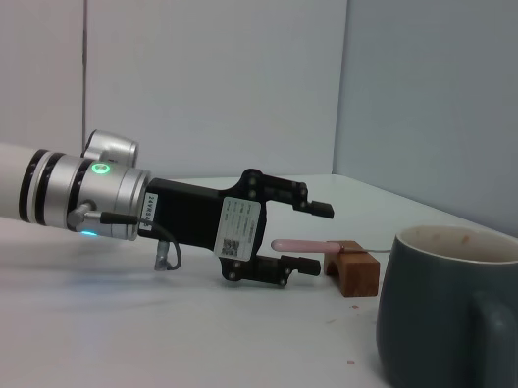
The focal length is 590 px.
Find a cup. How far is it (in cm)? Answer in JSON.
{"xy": [456, 315], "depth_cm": 31.2}
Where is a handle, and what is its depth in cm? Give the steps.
Location: (497, 338)
Edges: (477, 340), (517, 340)
Apparent span = 517 − 477 = 40 px
True span ≈ 1.9 cm
Distance = focal length × true span / apparent span = 590 × 1.9 / 40 = 28.0 cm
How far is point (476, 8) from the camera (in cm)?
76.1
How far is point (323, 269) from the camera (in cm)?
54.3
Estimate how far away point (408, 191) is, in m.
0.881
